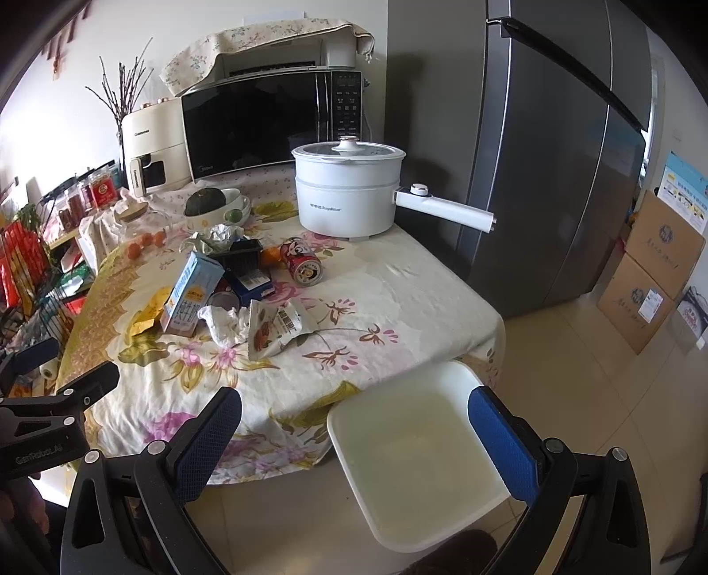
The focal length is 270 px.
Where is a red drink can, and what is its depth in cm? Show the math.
Position in the image: (301, 260)
Edges: (288, 269), (314, 253)
Size in pixels = √((314 − 288)² + (269 − 253)²) = 31 px
Actual size ≈ 4.6 cm
Depth = focal length × actual size / size in pixels = 270 × 4.6 / 31 = 40.1 cm
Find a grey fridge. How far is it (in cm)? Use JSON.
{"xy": [517, 106], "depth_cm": 32.5}
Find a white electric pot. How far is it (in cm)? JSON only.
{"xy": [348, 182], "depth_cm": 44.9}
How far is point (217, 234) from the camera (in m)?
0.381
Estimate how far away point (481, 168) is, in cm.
45.1
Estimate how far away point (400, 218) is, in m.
0.870
